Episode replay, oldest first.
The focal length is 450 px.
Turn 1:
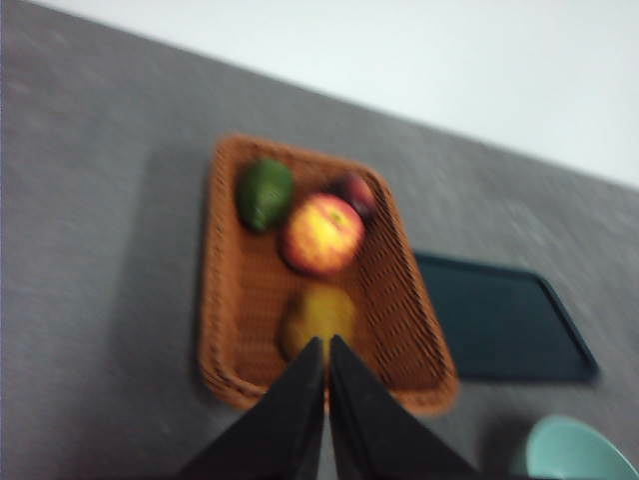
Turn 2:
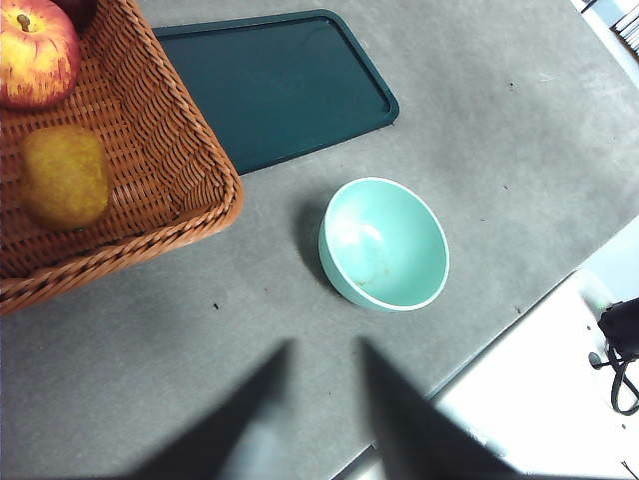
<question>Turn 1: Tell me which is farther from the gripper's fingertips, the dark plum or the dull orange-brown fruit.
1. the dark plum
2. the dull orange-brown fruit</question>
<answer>1</answer>
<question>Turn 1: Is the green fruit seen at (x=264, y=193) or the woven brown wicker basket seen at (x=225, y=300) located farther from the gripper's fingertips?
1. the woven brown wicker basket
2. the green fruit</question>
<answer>2</answer>
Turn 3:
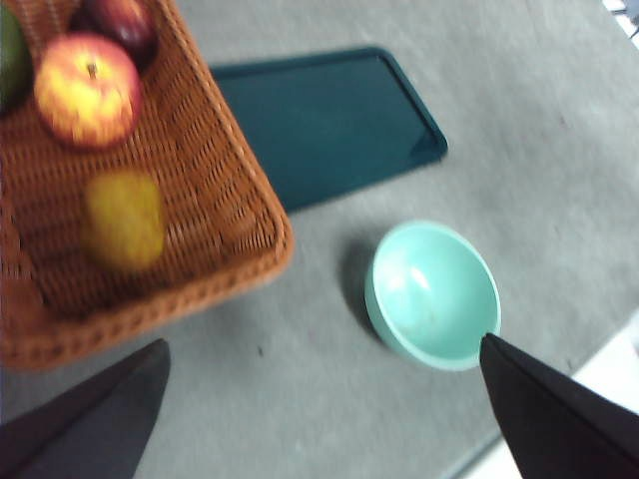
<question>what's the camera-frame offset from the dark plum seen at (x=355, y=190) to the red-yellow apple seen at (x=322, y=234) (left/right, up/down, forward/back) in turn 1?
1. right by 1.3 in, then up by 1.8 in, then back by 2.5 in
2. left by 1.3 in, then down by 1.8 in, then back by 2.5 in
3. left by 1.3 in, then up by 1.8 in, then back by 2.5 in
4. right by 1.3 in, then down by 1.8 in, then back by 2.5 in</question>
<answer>2</answer>
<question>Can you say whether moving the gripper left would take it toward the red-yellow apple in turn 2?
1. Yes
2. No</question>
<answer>1</answer>
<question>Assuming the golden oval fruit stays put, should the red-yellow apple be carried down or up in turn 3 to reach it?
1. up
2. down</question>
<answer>2</answer>
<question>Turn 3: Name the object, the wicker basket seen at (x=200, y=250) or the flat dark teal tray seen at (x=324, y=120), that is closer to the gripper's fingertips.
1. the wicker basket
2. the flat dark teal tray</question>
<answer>1</answer>
